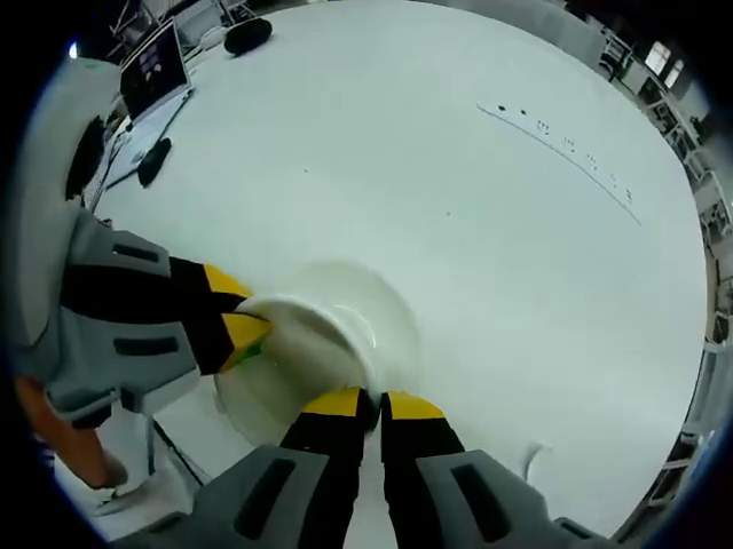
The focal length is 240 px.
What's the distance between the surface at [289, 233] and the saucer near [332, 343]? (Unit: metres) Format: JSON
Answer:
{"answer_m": 0.130}
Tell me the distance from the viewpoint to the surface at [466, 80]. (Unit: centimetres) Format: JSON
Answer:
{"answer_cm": 24.1}
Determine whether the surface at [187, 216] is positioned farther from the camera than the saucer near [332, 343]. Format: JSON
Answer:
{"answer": true}
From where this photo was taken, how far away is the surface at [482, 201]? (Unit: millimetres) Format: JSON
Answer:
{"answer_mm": 200}
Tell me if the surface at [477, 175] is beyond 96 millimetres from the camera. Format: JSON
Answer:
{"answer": true}
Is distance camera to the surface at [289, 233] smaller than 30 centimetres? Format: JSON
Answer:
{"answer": true}
